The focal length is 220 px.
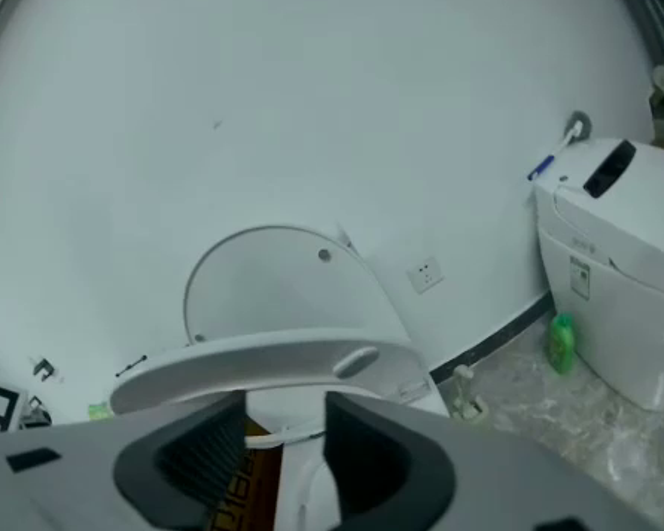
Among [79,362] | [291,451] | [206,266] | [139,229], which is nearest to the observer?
[206,266]

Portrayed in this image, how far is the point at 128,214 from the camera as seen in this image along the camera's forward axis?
460 millimetres

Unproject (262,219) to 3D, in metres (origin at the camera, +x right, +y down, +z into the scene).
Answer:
(-0.163, -0.113, 0.515)

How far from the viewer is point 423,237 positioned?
575 mm

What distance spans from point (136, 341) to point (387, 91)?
1074 millimetres

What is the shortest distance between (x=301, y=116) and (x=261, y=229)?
317mm

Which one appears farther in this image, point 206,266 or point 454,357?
point 454,357

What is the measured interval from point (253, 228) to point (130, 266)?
0.529 meters

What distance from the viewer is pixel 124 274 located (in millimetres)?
510

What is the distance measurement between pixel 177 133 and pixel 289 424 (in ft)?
2.398

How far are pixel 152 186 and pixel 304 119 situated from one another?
417 millimetres

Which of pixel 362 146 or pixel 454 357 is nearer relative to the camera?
pixel 362 146

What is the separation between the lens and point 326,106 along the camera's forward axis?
17.66 inches

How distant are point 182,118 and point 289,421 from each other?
74.6cm

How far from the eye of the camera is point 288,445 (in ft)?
1.289

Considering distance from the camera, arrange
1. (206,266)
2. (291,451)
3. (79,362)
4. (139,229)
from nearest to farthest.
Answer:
(206,266) < (291,451) < (139,229) < (79,362)

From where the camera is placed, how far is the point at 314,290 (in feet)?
1.088

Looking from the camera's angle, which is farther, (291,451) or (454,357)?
(454,357)

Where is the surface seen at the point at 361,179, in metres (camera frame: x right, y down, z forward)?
(0.070, -0.198, 0.511)

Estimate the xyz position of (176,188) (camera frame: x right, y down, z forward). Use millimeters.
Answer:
(-379, -203, 462)

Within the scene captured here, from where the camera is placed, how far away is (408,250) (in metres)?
0.582

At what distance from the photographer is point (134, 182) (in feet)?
1.430

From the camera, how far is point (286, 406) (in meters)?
0.398
